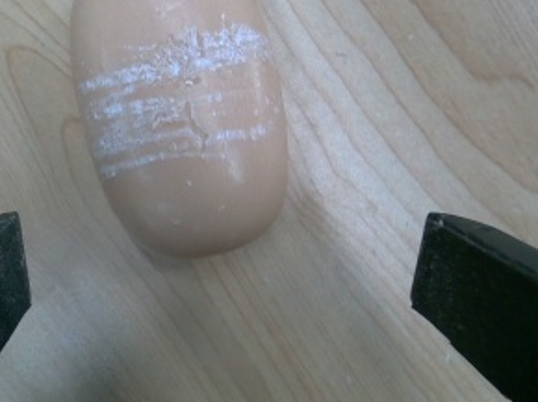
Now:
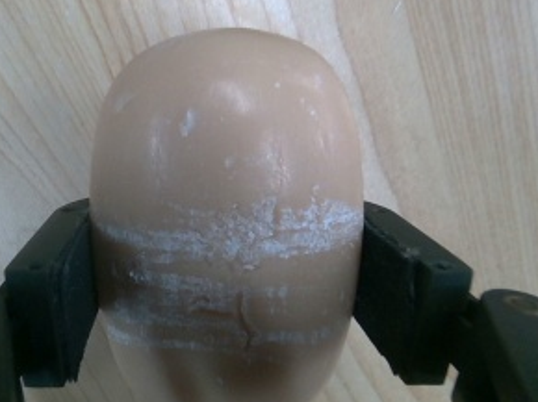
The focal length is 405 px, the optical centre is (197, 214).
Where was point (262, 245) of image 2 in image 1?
moved
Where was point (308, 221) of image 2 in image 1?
moved
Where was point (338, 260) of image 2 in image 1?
moved
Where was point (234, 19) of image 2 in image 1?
out of view
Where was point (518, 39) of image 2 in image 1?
out of view
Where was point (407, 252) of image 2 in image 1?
on the gripper
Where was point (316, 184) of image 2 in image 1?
moved
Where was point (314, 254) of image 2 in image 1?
moved
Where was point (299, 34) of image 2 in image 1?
out of view
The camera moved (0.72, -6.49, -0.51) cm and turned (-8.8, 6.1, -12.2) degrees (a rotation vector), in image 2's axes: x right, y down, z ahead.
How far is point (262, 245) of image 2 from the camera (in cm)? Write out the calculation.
In image 1: it moved, so can't triangulate
Estimated depth ≈ 6.5 cm
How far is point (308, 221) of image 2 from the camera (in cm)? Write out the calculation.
In image 1: it moved, so can't triangulate
Estimated depth ≈ 6.7 cm
